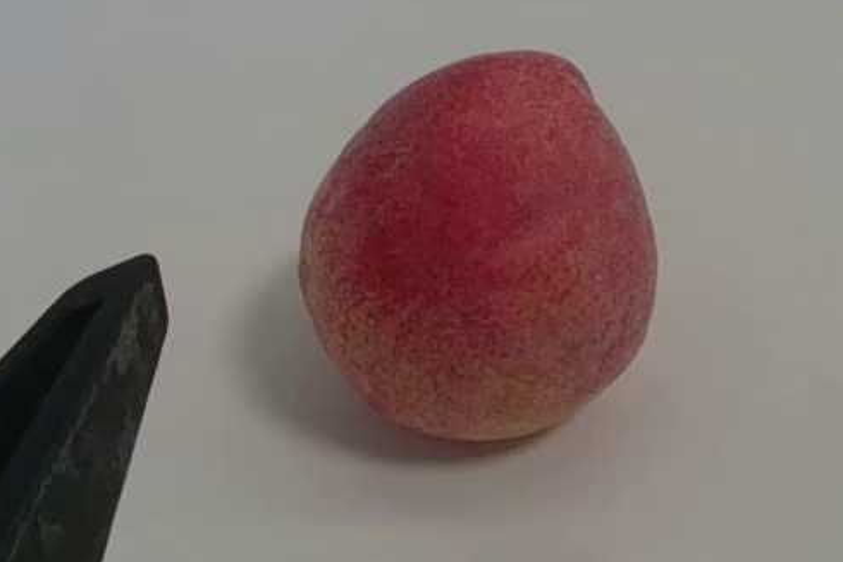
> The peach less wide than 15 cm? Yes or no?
yes
